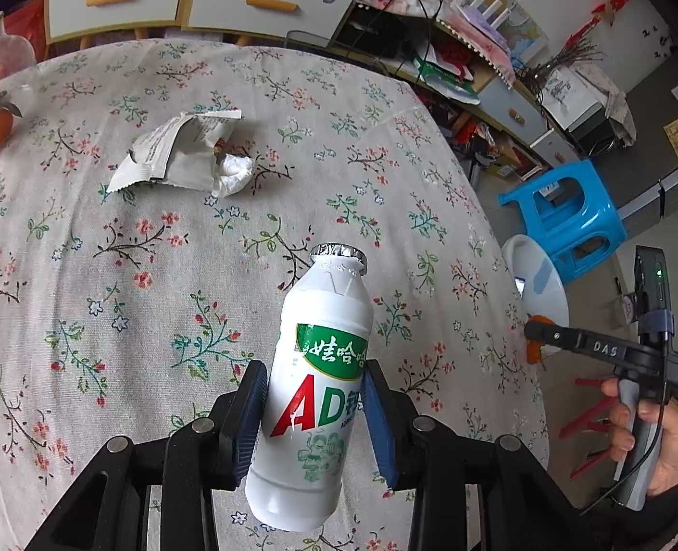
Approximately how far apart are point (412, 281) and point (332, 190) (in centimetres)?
9.9

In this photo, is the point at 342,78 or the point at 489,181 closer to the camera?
the point at 342,78

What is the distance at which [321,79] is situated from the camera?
307 mm

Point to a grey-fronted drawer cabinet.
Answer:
(271, 3)

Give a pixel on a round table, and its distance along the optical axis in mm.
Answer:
(83,281), 125 mm

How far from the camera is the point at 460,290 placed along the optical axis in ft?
0.866

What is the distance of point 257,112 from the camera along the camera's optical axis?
0.782 feet

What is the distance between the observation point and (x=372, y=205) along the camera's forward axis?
25.1 cm

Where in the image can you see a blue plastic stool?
(569, 214)

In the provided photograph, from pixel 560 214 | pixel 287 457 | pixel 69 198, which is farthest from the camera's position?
pixel 560 214

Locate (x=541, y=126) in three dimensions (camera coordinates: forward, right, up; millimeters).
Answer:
(971, 923, 682)

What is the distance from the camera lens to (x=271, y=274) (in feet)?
0.612

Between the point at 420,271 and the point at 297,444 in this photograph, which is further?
the point at 420,271

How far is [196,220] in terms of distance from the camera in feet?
0.580

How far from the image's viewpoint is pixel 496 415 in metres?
0.228

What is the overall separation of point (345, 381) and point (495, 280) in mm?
272

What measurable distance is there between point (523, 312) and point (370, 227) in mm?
229

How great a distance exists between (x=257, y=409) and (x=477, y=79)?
118.9cm

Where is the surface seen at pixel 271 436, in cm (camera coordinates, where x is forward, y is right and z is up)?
(8.5, -2.2, -5.3)

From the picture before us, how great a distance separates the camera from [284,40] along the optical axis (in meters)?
0.588
